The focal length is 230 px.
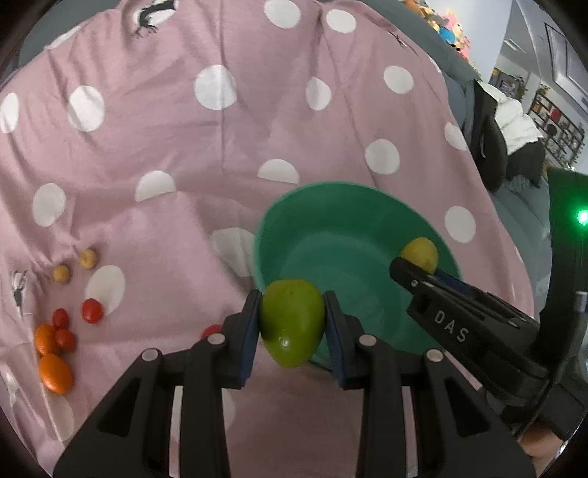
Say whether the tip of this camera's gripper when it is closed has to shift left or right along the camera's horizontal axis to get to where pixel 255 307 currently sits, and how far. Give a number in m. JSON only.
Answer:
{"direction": "left", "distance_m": 0.018}

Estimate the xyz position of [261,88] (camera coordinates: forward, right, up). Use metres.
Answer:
(0.298, -0.053, 0.243)

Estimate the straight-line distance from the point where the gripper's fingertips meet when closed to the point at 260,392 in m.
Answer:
0.093

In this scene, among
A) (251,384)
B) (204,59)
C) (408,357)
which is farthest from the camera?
(204,59)

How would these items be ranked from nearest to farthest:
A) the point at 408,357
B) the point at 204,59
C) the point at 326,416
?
the point at 408,357 < the point at 326,416 < the point at 204,59

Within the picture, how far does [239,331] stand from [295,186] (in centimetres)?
28.4

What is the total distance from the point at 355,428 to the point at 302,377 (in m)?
0.065

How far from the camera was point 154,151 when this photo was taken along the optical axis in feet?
0.883

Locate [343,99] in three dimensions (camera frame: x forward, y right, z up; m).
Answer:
(0.370, 0.095, 0.275)

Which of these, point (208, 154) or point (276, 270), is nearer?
point (276, 270)

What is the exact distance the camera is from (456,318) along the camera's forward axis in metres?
0.073

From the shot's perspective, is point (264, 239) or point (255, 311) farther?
point (264, 239)

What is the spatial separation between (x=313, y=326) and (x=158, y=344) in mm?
178

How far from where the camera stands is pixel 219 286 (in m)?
0.203

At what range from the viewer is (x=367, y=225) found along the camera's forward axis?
0.281 m

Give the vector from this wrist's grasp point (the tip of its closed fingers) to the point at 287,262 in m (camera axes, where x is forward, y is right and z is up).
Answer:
(0.116, -0.008, 0.010)

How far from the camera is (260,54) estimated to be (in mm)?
254

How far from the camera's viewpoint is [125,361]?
157mm

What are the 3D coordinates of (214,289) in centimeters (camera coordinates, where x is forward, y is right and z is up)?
(20.9, -7.9, -4.9)

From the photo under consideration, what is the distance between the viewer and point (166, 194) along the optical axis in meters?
0.266

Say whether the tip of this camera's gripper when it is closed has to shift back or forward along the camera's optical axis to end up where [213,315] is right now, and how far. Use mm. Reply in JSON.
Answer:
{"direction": "forward", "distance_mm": 75}

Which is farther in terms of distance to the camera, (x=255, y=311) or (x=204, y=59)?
(x=204, y=59)

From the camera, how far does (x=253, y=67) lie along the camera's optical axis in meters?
0.265

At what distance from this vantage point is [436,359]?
0.061 meters

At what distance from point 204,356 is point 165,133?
317mm

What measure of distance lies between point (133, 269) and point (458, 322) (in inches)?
12.10

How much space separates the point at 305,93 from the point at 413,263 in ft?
1.155
